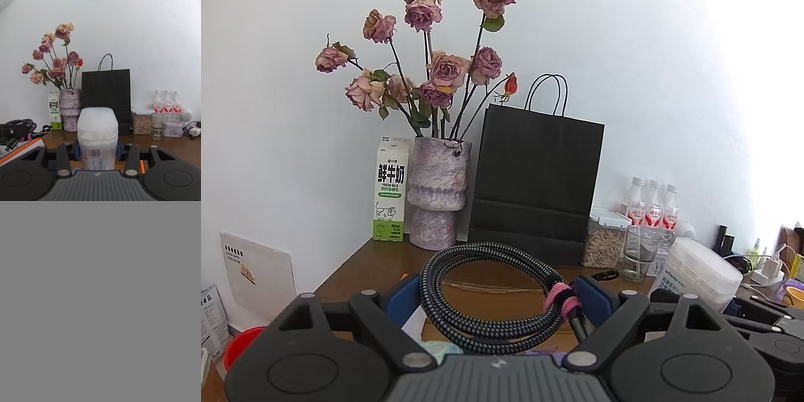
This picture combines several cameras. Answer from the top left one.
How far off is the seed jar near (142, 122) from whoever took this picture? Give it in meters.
Roughly 0.538 m from the viewpoint.
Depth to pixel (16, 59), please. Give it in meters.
It's 0.828 m away.
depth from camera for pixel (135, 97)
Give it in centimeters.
It's 64.0 cm away.
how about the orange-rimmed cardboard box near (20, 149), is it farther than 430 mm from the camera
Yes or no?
No
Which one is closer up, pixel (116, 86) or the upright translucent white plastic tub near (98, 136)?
It looks like the upright translucent white plastic tub near (98, 136) is nearer.
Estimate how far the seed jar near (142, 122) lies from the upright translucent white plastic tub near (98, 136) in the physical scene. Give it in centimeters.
Looks like 49.7 cm.
